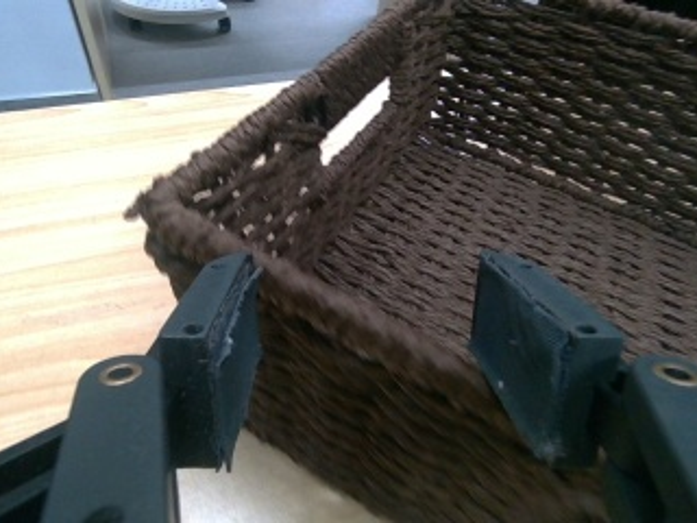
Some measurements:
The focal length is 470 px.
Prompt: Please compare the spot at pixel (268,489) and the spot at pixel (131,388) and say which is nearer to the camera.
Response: spot at pixel (131,388)

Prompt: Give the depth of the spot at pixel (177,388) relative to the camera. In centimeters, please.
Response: 7.0

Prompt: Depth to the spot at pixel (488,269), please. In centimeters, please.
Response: 9.5

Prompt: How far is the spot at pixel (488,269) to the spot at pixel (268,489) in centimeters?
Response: 14.5

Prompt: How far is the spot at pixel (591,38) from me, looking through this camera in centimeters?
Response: 28.3

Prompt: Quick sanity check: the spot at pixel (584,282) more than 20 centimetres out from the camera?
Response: yep

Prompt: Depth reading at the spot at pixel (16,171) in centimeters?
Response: 30.1

